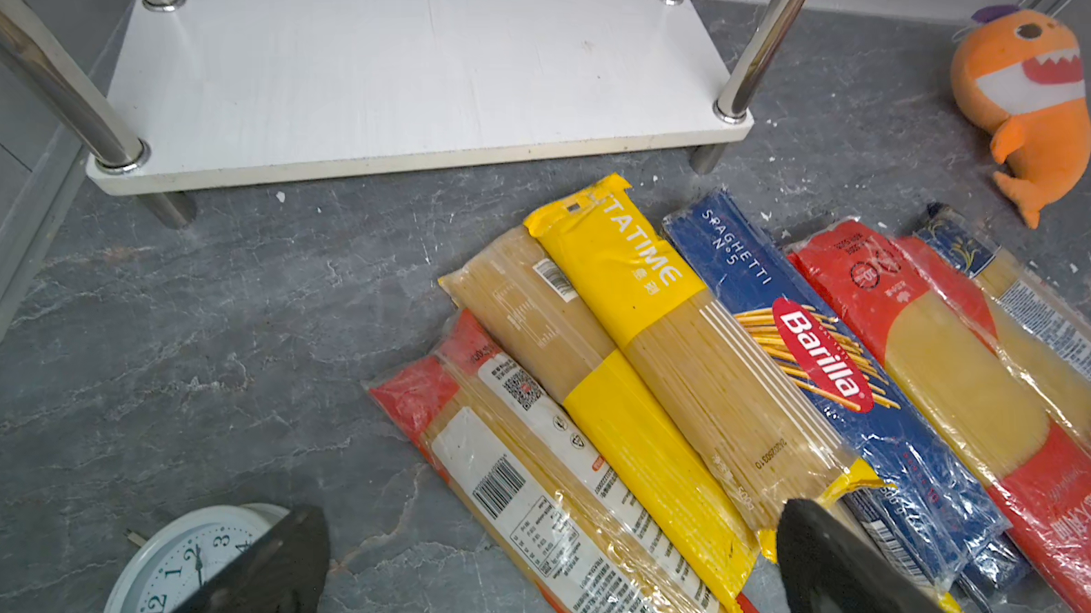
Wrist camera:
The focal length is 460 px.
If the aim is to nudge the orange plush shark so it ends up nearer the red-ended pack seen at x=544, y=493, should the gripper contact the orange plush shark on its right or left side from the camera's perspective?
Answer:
Right
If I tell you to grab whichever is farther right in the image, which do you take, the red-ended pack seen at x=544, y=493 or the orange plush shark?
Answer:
The orange plush shark
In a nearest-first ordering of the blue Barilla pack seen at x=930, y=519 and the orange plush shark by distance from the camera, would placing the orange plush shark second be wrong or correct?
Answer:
Correct
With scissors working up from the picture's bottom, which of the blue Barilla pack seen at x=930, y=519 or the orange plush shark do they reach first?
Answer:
The blue Barilla pack
